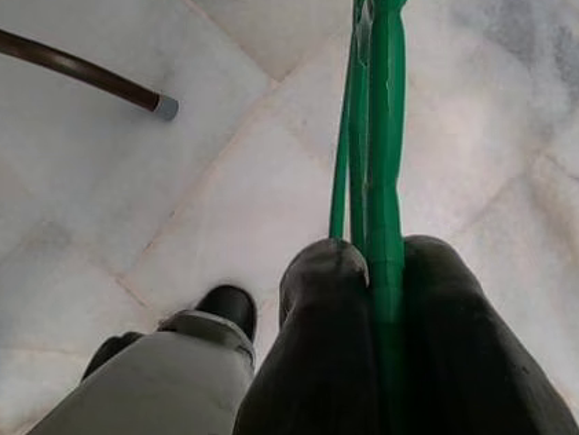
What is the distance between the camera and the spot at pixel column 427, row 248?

3.2in.

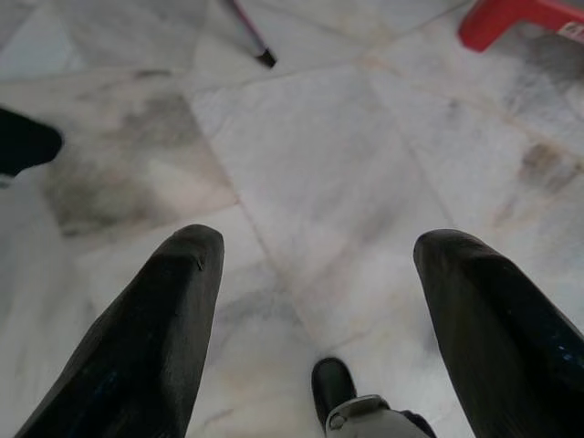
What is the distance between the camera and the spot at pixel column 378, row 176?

26.6in.

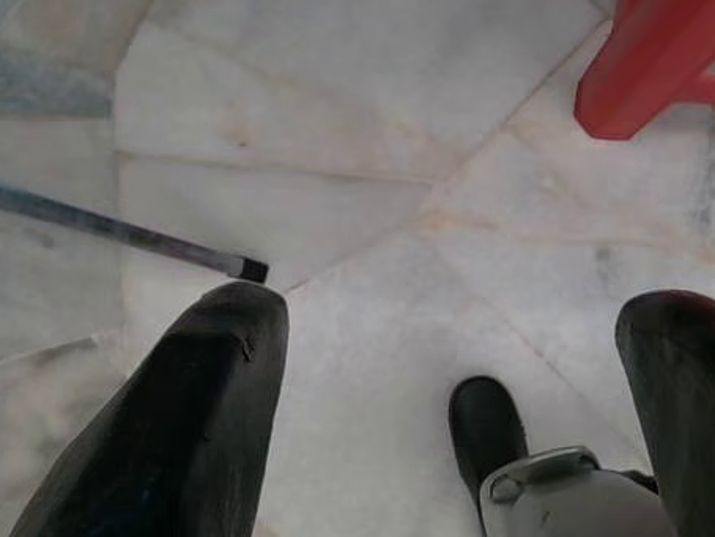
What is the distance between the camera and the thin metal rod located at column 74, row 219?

20.4in.

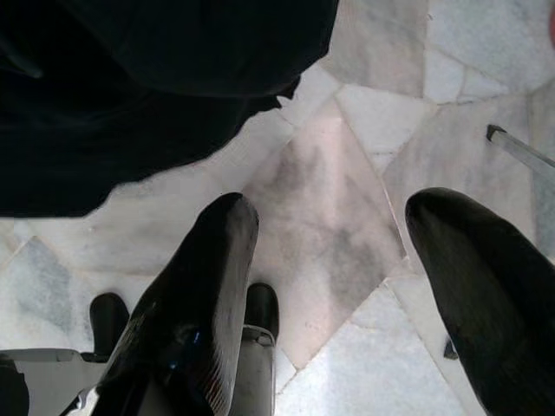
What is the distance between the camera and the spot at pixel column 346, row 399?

25.0in.

